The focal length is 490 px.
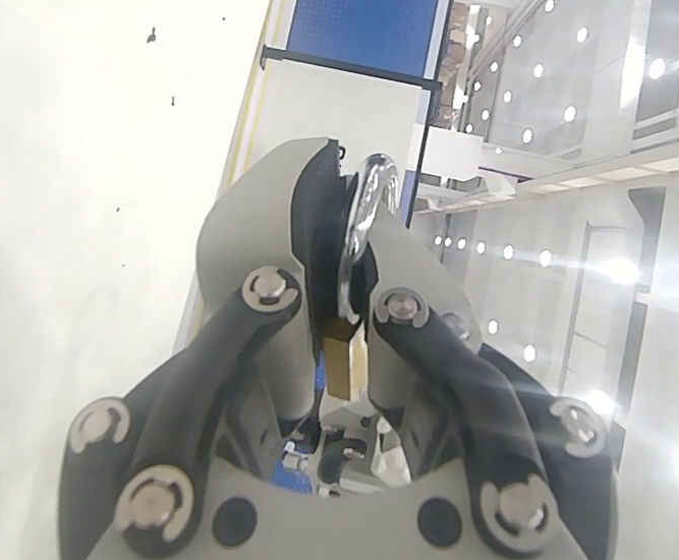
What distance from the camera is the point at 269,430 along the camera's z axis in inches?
3.80

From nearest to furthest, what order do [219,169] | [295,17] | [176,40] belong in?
[176,40] → [219,169] → [295,17]

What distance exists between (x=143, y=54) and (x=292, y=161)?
9.98 inches

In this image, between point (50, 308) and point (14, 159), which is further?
point (50, 308)

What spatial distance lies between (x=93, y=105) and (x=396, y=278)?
9.69 inches

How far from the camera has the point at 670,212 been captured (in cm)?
428.8

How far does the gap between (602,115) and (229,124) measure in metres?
4.948

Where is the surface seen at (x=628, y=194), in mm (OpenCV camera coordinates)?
(2817, -802, 4571)

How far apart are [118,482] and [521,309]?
618.9cm

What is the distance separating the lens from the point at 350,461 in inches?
8.96

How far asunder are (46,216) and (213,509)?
246 millimetres

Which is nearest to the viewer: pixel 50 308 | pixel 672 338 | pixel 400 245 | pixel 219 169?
pixel 400 245

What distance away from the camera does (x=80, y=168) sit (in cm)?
27.6

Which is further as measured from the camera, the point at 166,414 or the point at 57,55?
the point at 57,55

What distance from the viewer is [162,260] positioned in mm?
465

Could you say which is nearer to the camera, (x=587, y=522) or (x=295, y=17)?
(x=587, y=522)

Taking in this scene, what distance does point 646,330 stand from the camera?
4416 millimetres

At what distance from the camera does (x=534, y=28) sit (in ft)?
17.454

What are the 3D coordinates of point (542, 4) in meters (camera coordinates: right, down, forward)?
(2.469, -3.293, 5.315)

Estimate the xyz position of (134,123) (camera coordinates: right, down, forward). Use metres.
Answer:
(-0.142, -0.106, 0.322)

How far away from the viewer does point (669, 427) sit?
416.1 cm

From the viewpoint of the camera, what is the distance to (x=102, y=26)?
0.247 metres

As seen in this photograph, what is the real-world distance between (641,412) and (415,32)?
3.815 metres
